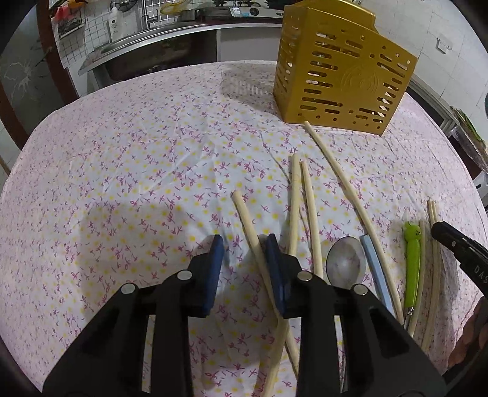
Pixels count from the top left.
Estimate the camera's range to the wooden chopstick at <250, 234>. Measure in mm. 126
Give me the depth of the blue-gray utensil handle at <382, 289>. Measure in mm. 102
